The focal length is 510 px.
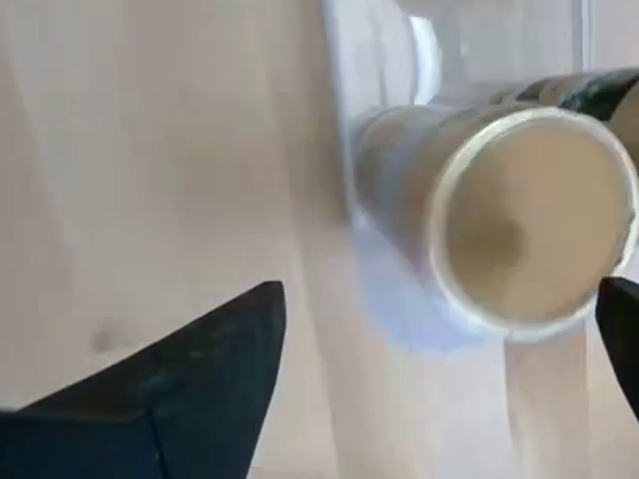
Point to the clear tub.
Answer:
(408,275)

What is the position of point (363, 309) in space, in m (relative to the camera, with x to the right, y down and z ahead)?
(0.021, 0.033, 0.238)

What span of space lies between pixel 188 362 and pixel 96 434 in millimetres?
20

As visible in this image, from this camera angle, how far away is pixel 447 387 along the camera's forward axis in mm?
251

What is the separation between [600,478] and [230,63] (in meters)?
0.29

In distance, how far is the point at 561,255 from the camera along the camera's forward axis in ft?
0.39

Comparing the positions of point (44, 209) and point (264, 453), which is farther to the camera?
point (264, 453)

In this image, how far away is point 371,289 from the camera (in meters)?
0.24

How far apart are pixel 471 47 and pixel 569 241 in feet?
0.43

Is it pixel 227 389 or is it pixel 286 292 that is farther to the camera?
pixel 286 292

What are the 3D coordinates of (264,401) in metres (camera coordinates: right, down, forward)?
(-0.010, 0.031, 0.099)

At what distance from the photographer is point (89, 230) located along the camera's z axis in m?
0.22

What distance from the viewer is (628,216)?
115 mm

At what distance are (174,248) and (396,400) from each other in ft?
0.41

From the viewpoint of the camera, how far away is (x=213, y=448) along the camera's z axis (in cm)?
7.9

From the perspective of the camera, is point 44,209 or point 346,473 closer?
point 44,209

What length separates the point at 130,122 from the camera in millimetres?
212

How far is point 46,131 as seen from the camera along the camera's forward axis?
0.21m
